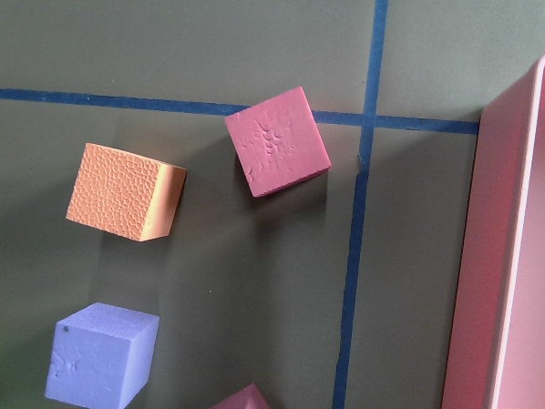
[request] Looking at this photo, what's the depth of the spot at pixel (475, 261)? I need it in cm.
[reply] 30.7 cm
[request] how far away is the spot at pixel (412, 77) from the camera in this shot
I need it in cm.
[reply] 34.4 cm
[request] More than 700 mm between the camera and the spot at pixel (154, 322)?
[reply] No
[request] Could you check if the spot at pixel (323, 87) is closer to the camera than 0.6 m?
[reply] Yes
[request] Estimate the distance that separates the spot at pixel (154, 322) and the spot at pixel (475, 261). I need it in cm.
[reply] 26.0 cm
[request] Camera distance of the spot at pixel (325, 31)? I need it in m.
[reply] 0.351 m
